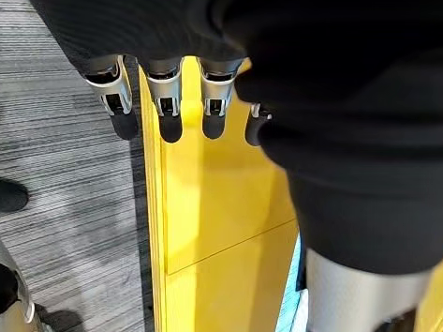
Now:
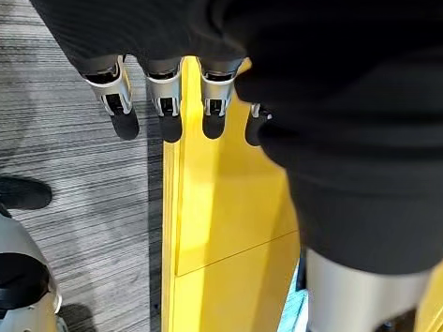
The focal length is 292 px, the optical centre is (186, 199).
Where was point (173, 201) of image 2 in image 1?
[157, 194]
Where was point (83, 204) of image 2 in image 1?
[64, 204]
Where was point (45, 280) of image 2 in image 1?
[12, 288]
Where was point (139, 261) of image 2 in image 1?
[129, 261]
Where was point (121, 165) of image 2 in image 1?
[102, 161]
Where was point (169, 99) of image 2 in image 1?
on the gripper
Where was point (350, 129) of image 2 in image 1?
on the gripper
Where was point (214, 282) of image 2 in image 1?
[207, 279]
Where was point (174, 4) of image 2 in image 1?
on the gripper
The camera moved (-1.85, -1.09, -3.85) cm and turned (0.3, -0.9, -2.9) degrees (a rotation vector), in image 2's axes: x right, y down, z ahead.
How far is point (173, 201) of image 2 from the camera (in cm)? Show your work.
In image 1: (157, 194)
Lens distortion: small
Without the rotation = (157, 194) rotated by (-0.3, 0.9, 2.9) degrees = (162, 194)
Disparity in x = 162 - 173 = -11 px
Pixels from centre = 162 - 186 = -24 px
Depth = (focal length * move right - pixels from centre * move ahead) / disparity = (292 * (-1.85) - (-24) * (-3.85)) / (-11) = (-540.2 - 92.4) / (-11) = -632.6 / (-11) = 57.5 cm
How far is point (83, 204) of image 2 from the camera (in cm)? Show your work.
In image 1: (64, 204)
Lens distortion: small
Without the rotation = (64, 204) rotated by (-0.3, 0.9, 2.9) degrees = (69, 199)
Disparity in x = 69 - 83 = -14 px
Pixels from centre = 69 - 186 = -117 px
Depth = (focal length * move right - pixels from centre * move ahead) / disparity = (292 * (-1.85) - (-117) * (-3.85)) / (-14) = (-540.2 - 450.45) / (-14) = -990.65 / (-14) = 70.8 cm
